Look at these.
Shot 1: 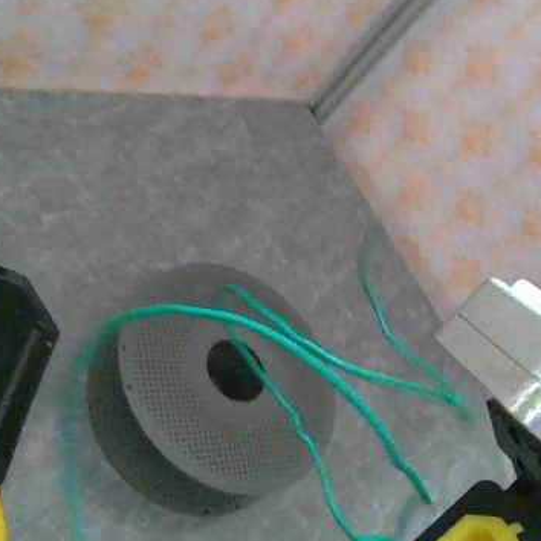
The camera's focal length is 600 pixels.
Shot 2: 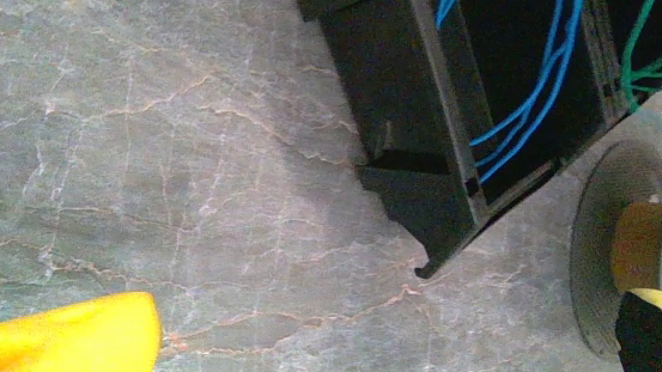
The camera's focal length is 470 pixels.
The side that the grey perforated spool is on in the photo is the right.
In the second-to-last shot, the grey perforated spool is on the left.
